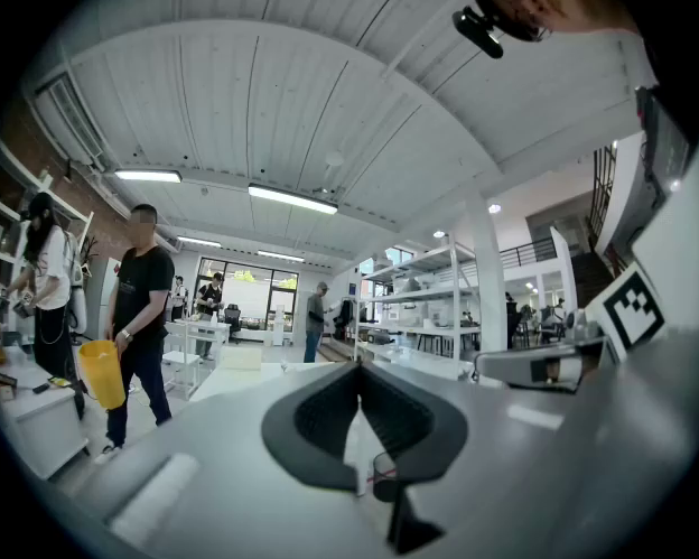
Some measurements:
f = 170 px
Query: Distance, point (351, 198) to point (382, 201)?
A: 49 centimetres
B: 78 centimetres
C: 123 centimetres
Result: A
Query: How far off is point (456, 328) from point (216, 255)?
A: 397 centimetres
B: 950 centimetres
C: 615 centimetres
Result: C
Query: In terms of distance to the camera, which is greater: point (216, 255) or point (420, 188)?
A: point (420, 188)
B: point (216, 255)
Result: B
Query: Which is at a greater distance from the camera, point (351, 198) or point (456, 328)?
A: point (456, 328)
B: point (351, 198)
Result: B
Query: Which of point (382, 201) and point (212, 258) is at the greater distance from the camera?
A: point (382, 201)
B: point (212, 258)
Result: B
